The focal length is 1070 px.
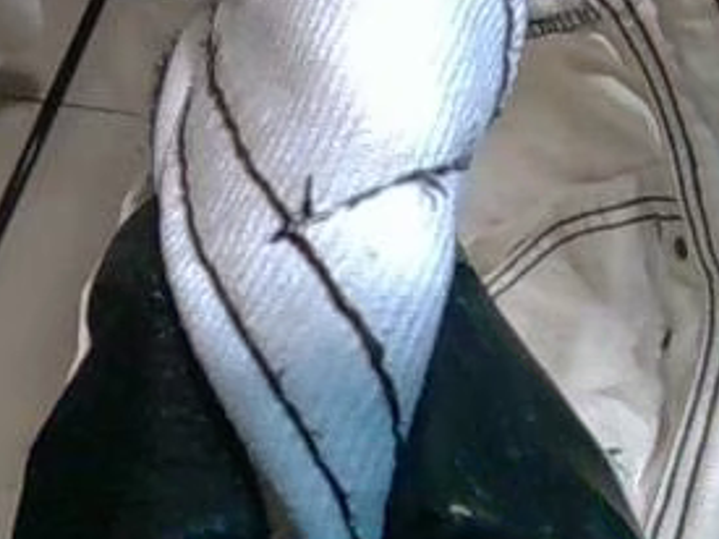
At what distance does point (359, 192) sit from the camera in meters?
0.062

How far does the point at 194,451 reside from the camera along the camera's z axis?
0.190 feet

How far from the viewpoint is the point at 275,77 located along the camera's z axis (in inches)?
2.48

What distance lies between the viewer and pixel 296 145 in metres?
0.062

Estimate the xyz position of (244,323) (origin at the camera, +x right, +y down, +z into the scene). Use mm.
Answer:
(-6, 3, 59)

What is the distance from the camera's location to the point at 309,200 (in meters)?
0.061

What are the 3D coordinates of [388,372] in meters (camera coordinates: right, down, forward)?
(0.001, 0.006, 0.060)

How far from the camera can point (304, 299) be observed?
0.060m

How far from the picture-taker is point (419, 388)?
0.200 feet

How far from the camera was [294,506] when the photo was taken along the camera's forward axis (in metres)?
0.058

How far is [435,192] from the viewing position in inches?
2.47
